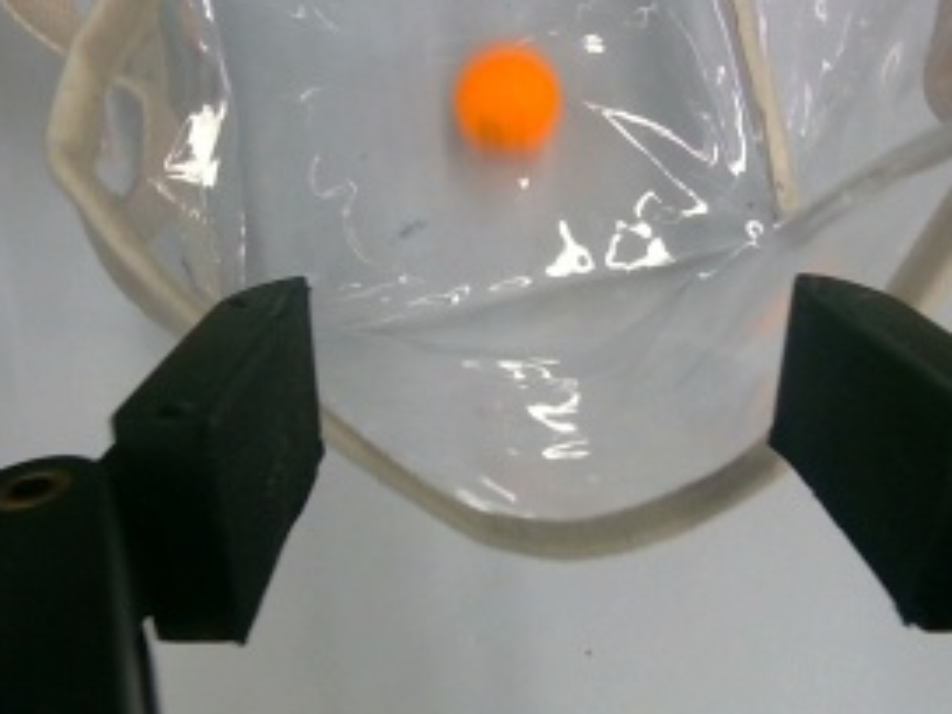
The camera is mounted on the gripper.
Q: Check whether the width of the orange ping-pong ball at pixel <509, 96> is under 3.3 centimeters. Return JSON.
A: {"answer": false}
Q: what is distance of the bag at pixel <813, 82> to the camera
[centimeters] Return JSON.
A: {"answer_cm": 31.5}
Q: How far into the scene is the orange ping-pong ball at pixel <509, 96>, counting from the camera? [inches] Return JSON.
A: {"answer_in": 12.1}
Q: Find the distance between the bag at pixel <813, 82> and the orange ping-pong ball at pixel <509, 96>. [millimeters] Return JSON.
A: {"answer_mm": 128}
